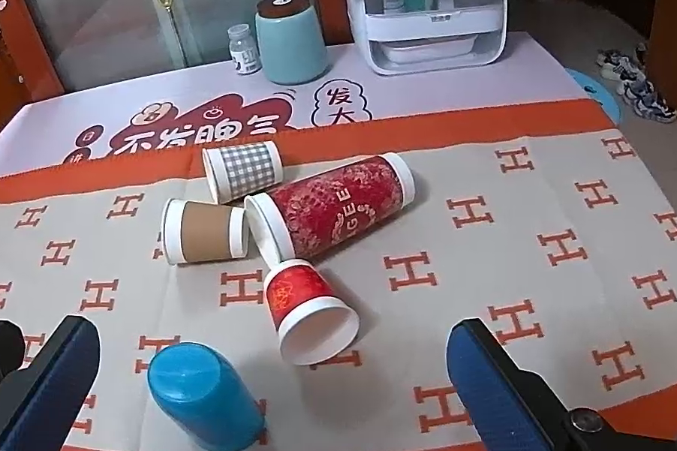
**After rotating the image a quarter turn to the right, would the blue cup at (197,386) sit below or above the large red cup at (300,219)?**
above

**Pulling a string tight with the small red paper cup at (317,324) as the anchor and the blue cup at (197,386) as the far end, which way does it stretch in the image, right or left?**
left

**Sorting by position in the frame with the lowest in the image listed first, which of the small red paper cup at (317,324) or the large red cup at (300,219) comes first?**
the small red paper cup

